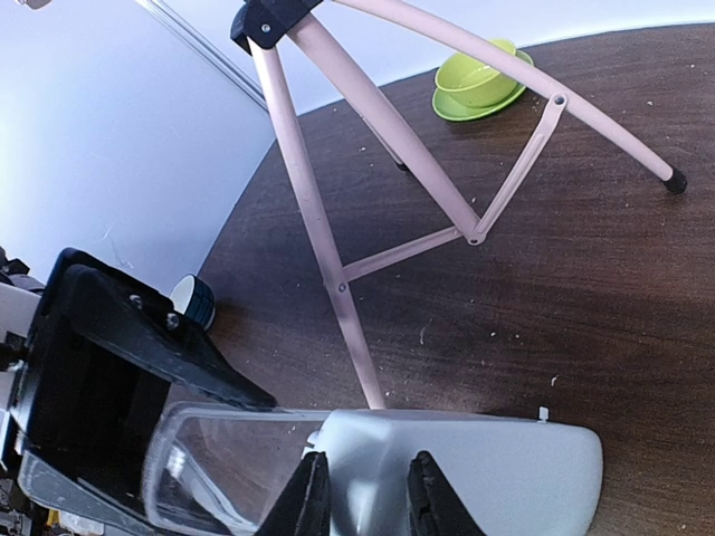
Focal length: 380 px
To centre the green cup seen at [483, 84] in view, should the wrist camera pan right or left? Right.
In a top-bottom mirrored copy of this photo, which side shows the green cup seen at [483, 84], left or right? Right.
Without any mirroring error, which side of the gripper does the stand leg seen at [288, 134] show up on in the camera image, left or right? Left.
If the true camera distance of the stand leg seen at [288, 134] were mistakenly recorded as the distance of the green cup seen at [483, 84], would the recorded value for the green cup seen at [483, 84] be too low or too high? Too low.
